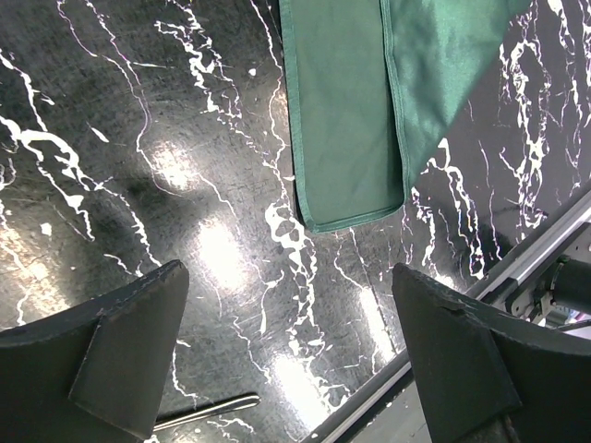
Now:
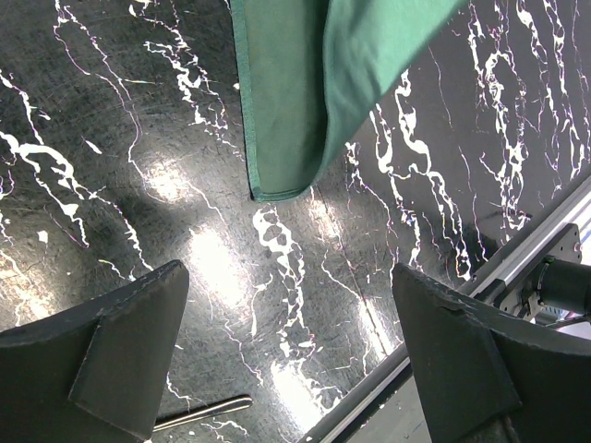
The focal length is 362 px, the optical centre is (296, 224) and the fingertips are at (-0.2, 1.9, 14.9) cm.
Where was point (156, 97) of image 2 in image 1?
[167, 82]
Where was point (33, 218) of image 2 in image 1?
[36, 209]
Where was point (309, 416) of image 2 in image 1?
[316, 414]
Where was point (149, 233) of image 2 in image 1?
[157, 227]
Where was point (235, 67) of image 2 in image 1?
[252, 52]
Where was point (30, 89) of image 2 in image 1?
[32, 71]
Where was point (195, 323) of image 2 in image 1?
[203, 320]
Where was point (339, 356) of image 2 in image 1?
[348, 355]
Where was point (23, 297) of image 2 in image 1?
[25, 292]
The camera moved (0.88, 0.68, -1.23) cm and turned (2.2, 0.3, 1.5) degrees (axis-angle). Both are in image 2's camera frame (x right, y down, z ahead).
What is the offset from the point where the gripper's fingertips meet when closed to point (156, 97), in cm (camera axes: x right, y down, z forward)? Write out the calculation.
Same point in image 1: (167, 82)
Lens distortion: small
With the camera's turn undone = (167, 82) rotated by (-2.2, -0.3, -1.5) degrees = (163, 101)
Shift in x = 163 - 156 = 7 px, too small to triangulate
Depth by eye ≈ 22.8 cm
Right of the camera = (x - centre x) × depth / focal length = (156 - 296) × 22.8 / 362 = -8.8 cm
Down from the camera = (y - centre y) × depth / focal length = (97 - 224) × 22.8 / 362 = -8.0 cm
From the fingertips = (right, down, depth) - fingertips = (-8.8, -8.0, 22.8) - (-0.2, 1.9, 14.9) = (-8.6, -9.9, 7.9) cm
Between the fingers? no
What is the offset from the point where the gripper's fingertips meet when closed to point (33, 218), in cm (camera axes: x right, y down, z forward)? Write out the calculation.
Same point in image 1: (36, 209)
Lens distortion: small
With the camera's turn undone = (36, 209) rotated by (-2.2, -0.3, -1.5) degrees = (33, 230)
Shift in y = 230 - 218 = 12 px
Pixels from centre = 230 - 224 = 6 px
Depth = (focal length × move down - pixels from centre × move ahead) / shift = (362 × 0.68 - 6 × (-1.23)) / 12 = (246.16 - (-7.38)) / 12 = 253.54 / 12 = 21.1 cm
Right of the camera ≈ -15.6 cm
Down from the camera ≈ -0.4 cm
From the fingertips = (right, down, depth) - fingertips = (-15.6, -0.4, 21.1) - (-0.2, 1.9, 14.9) = (-15.4, -2.3, 6.2) cm
Between the fingers? no
